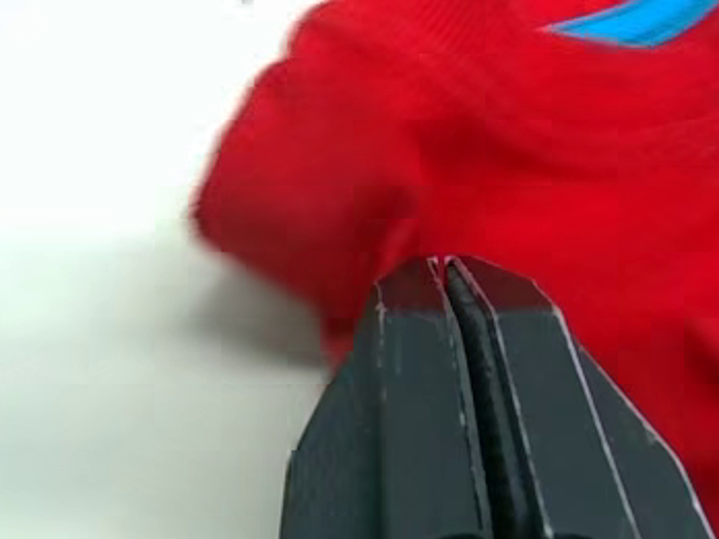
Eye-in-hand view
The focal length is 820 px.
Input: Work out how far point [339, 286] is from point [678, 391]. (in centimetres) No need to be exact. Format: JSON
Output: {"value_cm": 4}
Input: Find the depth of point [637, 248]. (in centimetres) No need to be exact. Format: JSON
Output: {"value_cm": 10}
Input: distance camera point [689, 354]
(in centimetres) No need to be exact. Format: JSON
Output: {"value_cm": 10}
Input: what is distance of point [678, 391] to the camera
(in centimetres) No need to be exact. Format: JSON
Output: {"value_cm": 9}
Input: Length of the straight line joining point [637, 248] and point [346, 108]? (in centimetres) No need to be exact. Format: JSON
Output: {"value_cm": 4}
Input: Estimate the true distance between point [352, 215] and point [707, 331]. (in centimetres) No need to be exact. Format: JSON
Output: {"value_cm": 4}
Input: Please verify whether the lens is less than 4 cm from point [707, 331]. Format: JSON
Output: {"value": false}
